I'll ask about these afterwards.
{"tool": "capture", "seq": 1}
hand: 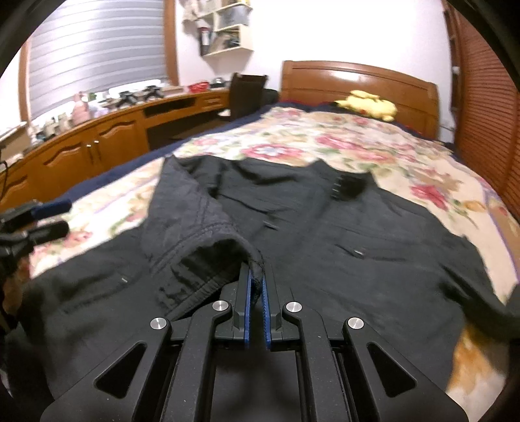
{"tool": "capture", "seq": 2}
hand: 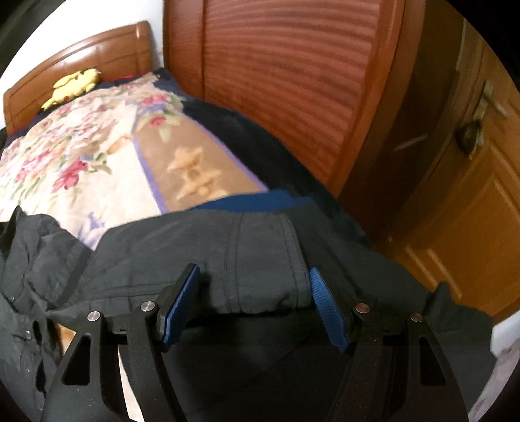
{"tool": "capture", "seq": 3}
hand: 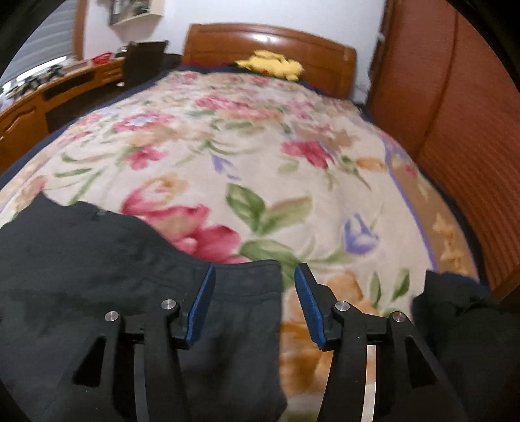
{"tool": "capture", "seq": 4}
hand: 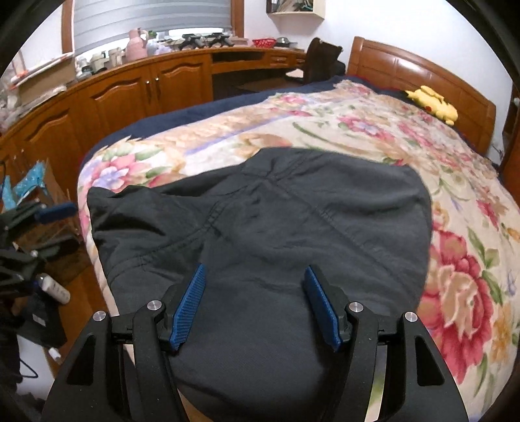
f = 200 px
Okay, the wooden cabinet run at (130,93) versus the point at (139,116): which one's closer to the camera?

the wooden cabinet run at (130,93)

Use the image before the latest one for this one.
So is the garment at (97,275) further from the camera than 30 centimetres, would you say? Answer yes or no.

no

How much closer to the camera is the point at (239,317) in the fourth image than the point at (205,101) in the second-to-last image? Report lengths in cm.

63.4 centimetres

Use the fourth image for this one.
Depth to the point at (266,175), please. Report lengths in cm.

21.0 centimetres

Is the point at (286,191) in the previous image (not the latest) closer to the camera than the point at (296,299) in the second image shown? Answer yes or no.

no

